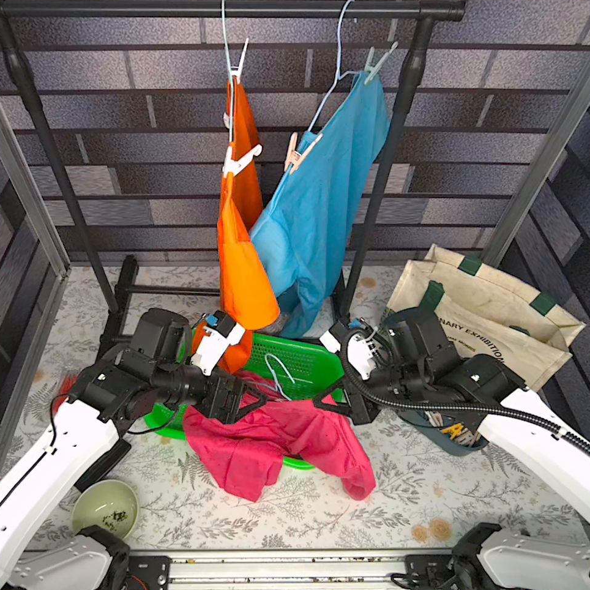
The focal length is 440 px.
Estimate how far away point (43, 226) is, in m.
1.139
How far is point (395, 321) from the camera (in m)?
0.591
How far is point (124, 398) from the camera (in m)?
0.506
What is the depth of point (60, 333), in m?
1.095
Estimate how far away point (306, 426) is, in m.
0.741
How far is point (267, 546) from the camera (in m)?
0.793
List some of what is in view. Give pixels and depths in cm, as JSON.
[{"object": "green ceramic bowl", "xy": [101, 505], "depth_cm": 81.7}]
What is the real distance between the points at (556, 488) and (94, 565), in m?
0.583
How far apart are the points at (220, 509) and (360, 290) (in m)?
0.650
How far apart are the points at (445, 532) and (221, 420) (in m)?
0.497
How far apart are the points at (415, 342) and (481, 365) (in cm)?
7.9
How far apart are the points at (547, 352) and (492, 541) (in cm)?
34.8
